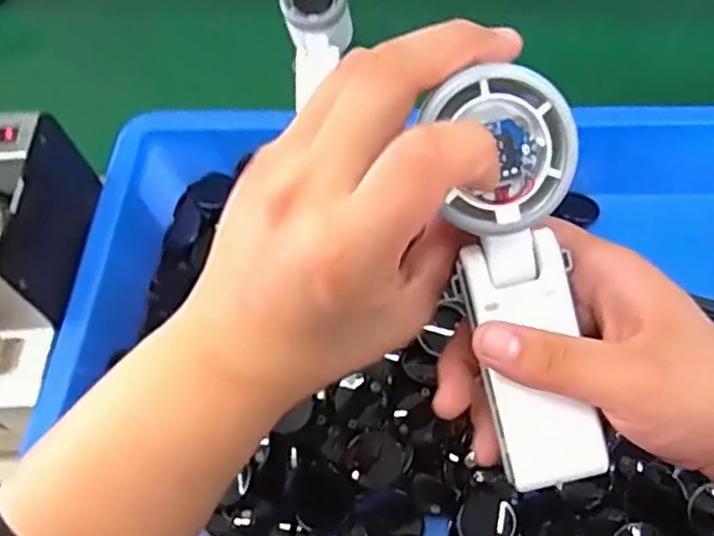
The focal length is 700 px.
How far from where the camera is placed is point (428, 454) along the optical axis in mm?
445

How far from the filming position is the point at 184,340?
11.39 inches

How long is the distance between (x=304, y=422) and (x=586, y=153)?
300 millimetres

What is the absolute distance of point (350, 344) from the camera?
0.908ft

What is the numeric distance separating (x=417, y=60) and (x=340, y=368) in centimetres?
11.9

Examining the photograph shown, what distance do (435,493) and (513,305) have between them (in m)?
0.21

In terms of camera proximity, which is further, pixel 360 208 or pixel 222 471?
pixel 222 471

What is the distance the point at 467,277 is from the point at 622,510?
0.23m

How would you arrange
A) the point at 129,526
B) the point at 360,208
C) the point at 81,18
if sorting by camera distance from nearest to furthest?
the point at 360,208, the point at 129,526, the point at 81,18

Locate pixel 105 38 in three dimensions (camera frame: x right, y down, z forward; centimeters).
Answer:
(-26.9, -24.5, 88.5)

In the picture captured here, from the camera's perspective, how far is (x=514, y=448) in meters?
0.27

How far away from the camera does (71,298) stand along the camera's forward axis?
0.49m

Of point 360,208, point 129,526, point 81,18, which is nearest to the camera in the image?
point 360,208

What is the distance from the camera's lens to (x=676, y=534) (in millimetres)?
392

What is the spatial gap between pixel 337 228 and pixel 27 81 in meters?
0.74

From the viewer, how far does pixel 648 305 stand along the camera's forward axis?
0.849ft

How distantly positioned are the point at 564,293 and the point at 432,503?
0.22 m

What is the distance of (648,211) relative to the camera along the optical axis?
1.776 ft

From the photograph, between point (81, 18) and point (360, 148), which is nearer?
point (360, 148)

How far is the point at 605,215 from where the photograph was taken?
0.54 metres

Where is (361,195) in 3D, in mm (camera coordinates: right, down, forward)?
(3, -21, 235)

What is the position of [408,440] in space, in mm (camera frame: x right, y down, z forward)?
(35, 116, 450)

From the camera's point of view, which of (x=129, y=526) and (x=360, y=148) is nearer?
(x=360, y=148)
